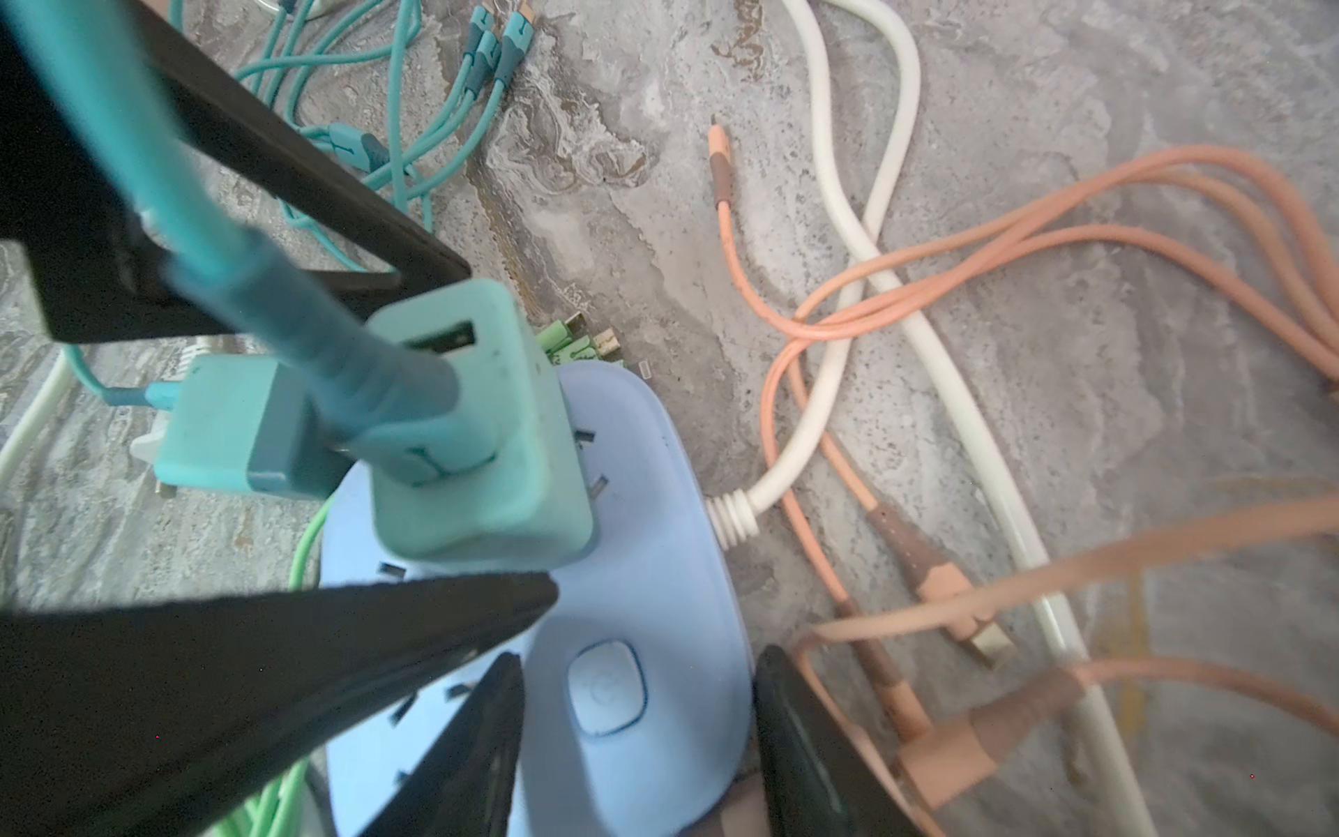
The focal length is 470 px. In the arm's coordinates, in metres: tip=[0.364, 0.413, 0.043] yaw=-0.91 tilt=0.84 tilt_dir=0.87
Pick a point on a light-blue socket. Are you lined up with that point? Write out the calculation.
Light-blue socket: at (653, 580)
Spot straight below the gripper: (632, 675)
Offset right in the picture ≈ 0.004 m
Offset up in the picture ≈ 0.017 m
Picture right, in the arm's axes = (cos(yaw), sin(yaw)) = (cos(-0.91), sin(-0.91)) = (0.614, -0.790)
Picture up, in the arm's axes = (-sin(yaw), cos(yaw)) = (0.790, 0.614)
Move = offset right × picture right + offset up × picture up = 0.004 × (0.614, -0.790) + 0.017 × (0.790, 0.614) = (0.016, 0.007) m
Goal = tip + move = (0.364, 0.413) + (0.016, 0.007) = (0.380, 0.420) m
Length of the move = √(0.016² + 0.007²) = 0.017 m
Lined up (within 0.02 m)? 0.017 < 0.02, so yes
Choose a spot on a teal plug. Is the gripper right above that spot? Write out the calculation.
Teal plug: at (500, 465)
Spot straight below the gripper: (632, 675)
Offset right in the picture ≈ -0.007 m
Offset up in the picture ≈ 0.031 m
Picture right, in the arm's axes = (cos(yaw), sin(yaw)) = (cos(-0.91), sin(-0.91)) = (0.614, -0.790)
Picture up, in the arm's axes = (-sin(yaw), cos(yaw)) = (0.790, 0.614)
Move = offset right × picture right + offset up × picture up = -0.007 × (0.614, -0.790) + 0.031 × (0.790, 0.614) = (0.020, 0.025) m
Goal = tip + move = (0.364, 0.413) + (0.020, 0.025) = (0.384, 0.438) m
Length of the move = √(0.020² + 0.025²) = 0.032 m
Lined up (within 0.02 m)? 0.032 ≥ 0.02, so no
